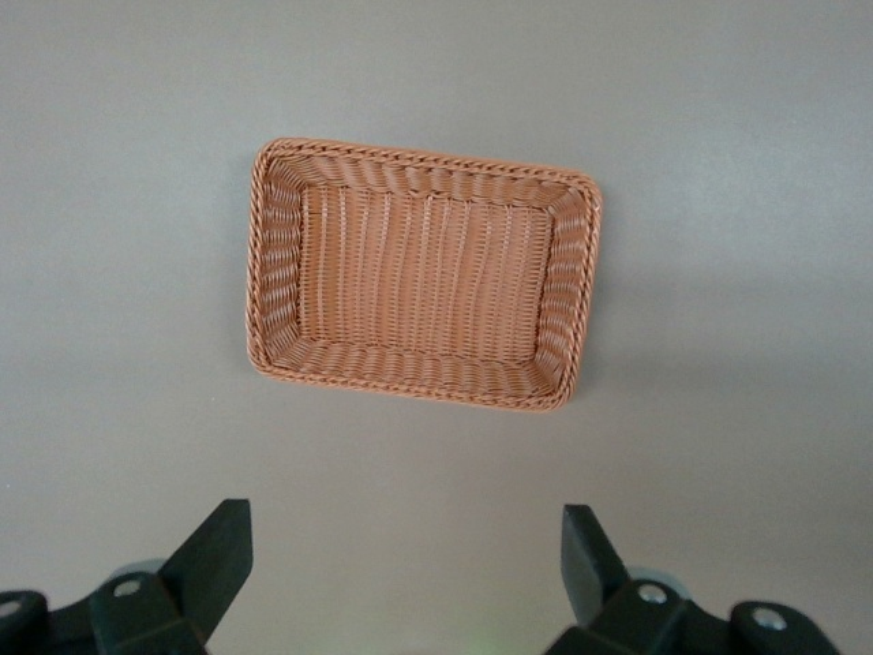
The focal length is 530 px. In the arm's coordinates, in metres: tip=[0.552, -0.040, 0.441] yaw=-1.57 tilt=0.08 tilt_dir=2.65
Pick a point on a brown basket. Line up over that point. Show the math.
Brown basket: pixel (422, 388)
Where the gripper would land: (445, 328)
Gap right in the picture: about -0.024 m
Gap up in the picture: about -0.054 m
Picture right, in the arm's axes = (cos(yaw), sin(yaw)) = (cos(-1.57), sin(-1.57)) = (0.001, -1.000)
Picture up, in the arm's axes = (-sin(yaw), cos(yaw)) = (1.000, 0.001)
Move = gap right * picture right + gap up * picture up = -0.024 * (0.001, -1.000) + (-0.054) * (1.000, 0.001) = (-0.054, 0.024) m
Target = tip + move = (0.552, -0.040) + (-0.054, 0.024) = (0.498, -0.016) m
Length of the move = sqrt((-0.054)^2 + 0.024^2) = 0.059 m
Lined up before moving (within 0.02 m)? 0.059 >= 0.02, so no
